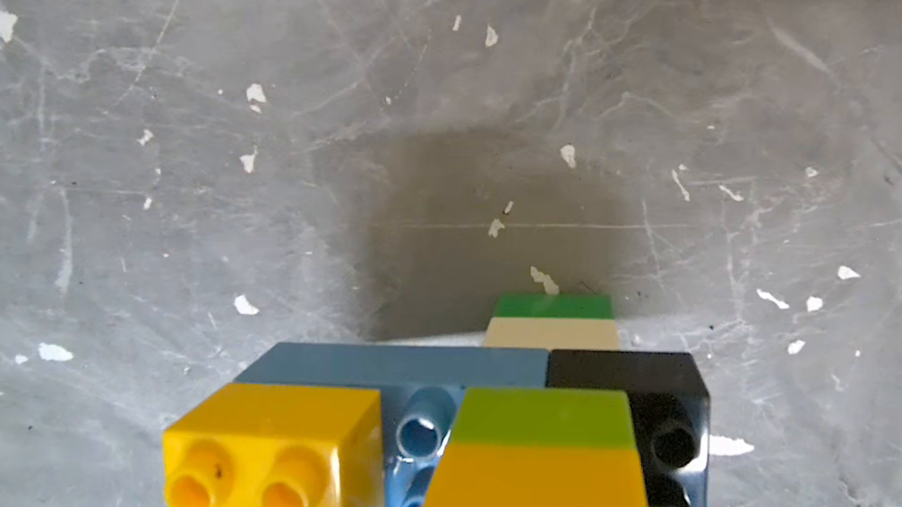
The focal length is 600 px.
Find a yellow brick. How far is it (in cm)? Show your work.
Position in the image: (273, 459)
Endpoints: (168, 503), (382, 503)
Apparent size = 382 - 168 = 214 px
Physical size ~ 3.4 cm
Distance = focal length * physical size / apparent size = 600 * 3.4 / 214 = 9.5 cm
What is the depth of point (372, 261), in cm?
17.3
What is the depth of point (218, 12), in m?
0.160
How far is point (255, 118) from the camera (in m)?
0.165
